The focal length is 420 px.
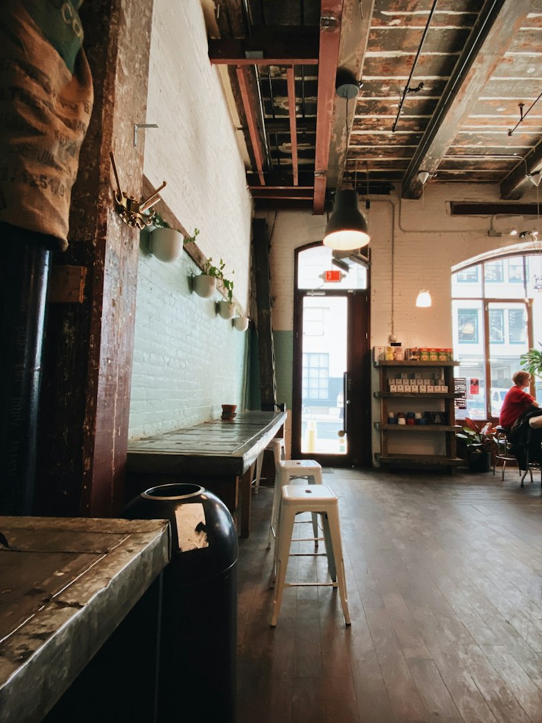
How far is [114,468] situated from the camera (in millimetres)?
1686

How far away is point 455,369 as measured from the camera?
23.6 feet

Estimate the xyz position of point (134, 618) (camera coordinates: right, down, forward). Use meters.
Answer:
(-0.30, 0.58, 0.96)

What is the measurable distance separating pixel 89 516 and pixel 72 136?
126 centimetres

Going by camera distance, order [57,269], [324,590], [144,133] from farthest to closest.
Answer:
[324,590]
[144,133]
[57,269]

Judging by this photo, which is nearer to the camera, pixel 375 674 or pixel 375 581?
pixel 375 674

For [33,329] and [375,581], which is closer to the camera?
[33,329]

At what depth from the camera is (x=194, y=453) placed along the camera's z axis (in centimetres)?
173

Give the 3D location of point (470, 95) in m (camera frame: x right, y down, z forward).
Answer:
(2.11, -2.79, 4.30)

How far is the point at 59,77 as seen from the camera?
4.46 ft

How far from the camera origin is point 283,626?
2.06m

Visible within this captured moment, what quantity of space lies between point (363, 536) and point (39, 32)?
11.2ft

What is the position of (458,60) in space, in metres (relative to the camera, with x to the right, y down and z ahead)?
(1.94, -3.08, 4.23)

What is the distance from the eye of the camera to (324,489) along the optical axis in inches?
90.7

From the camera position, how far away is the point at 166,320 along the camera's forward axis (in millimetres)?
2653

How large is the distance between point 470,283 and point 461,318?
2.23 ft

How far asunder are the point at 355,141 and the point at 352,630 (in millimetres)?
5831

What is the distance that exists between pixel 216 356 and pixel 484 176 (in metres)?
5.57

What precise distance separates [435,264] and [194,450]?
6121 mm

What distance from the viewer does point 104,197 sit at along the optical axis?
162 cm

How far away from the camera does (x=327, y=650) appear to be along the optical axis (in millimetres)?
1844

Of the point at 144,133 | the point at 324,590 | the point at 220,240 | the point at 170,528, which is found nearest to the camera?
the point at 170,528

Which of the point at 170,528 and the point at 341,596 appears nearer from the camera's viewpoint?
the point at 170,528
